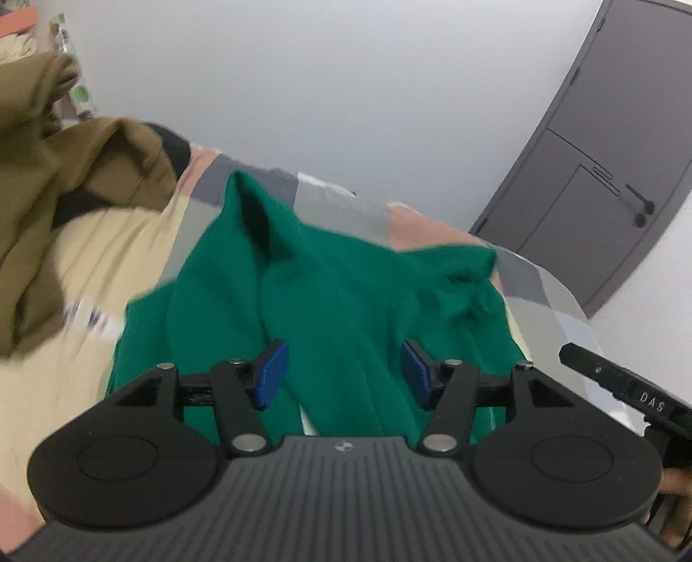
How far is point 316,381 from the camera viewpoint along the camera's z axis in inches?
10.14

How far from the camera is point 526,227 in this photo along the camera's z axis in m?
1.481

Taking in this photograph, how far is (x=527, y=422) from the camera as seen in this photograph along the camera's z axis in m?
0.061

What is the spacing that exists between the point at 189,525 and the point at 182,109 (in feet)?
5.368

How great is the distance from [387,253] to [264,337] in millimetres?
204

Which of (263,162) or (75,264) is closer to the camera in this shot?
(75,264)

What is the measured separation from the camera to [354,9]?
103.6 cm

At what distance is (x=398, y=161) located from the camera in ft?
5.163

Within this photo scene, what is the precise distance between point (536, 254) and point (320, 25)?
1457 mm

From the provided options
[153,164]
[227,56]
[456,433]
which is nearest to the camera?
[456,433]

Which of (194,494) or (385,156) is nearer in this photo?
(194,494)

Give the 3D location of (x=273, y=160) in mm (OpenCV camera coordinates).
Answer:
(-368, -557, 1501)

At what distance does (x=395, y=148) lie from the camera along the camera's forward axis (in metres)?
1.523

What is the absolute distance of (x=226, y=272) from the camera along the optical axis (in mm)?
282

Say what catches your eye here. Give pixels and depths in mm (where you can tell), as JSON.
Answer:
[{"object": "grey door", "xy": [606, 174], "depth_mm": 1024}, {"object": "brown garment", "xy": [32, 180]}, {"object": "patchwork bedspread", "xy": [108, 268], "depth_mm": 296}, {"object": "green garment", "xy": [347, 303]}]

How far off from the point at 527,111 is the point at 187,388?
189.1 centimetres

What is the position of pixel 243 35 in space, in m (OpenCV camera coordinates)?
(-0.449, -1.024, 1.057)

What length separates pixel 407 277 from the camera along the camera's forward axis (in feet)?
1.288
